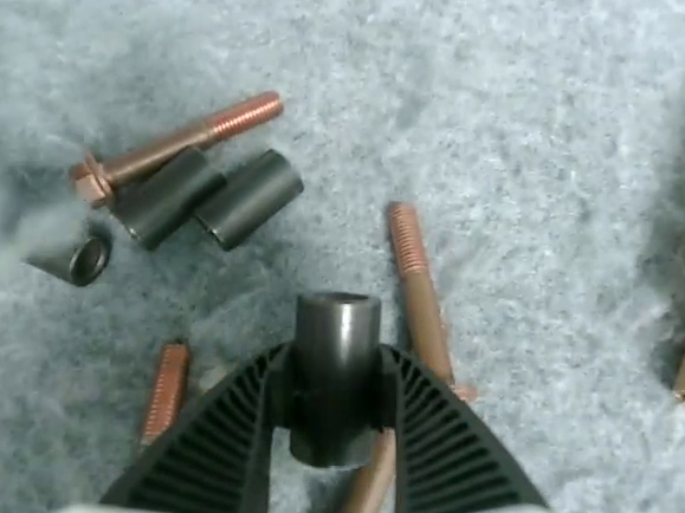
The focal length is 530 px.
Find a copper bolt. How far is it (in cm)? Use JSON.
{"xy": [97, 180], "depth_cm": 16.8}
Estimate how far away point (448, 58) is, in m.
0.21
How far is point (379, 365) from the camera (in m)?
0.12
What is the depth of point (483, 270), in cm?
18.0
